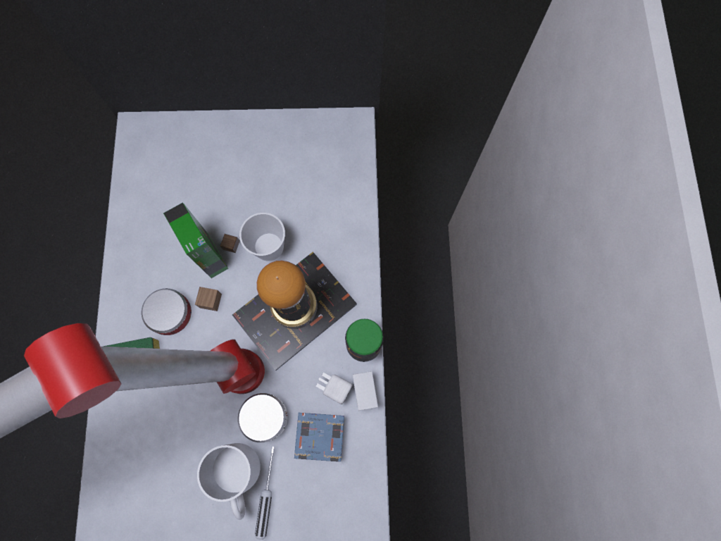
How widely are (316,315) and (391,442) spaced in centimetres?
88.2

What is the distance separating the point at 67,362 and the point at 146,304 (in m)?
0.538

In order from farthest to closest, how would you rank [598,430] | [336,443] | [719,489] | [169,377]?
1. [336,443]
2. [598,430]
3. [169,377]
4. [719,489]

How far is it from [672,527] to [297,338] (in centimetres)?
64.6

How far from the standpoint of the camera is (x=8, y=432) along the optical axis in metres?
0.538

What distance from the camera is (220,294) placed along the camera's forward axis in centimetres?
105.2

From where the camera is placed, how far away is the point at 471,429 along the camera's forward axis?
5.384ft

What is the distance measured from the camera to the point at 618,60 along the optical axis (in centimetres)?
69.1

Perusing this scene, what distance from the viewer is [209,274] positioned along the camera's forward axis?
104.8 centimetres

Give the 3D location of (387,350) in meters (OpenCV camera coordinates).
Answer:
(0.090, 0.267, 1.844)

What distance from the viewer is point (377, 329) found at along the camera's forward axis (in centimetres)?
94.4

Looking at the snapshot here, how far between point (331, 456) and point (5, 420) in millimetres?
556

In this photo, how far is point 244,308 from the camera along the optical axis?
1044 millimetres

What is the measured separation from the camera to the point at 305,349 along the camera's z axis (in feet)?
3.406

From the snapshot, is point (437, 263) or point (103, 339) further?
point (437, 263)

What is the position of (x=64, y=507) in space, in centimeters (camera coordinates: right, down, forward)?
(-91.7, 73.4, 171.3)

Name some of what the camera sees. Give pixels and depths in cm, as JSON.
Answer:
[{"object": "charger", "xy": [335, 388], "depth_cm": 98.1}, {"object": "box", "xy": [195, 240], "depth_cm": 92.1}]

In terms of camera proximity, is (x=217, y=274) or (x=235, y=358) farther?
(x=217, y=274)
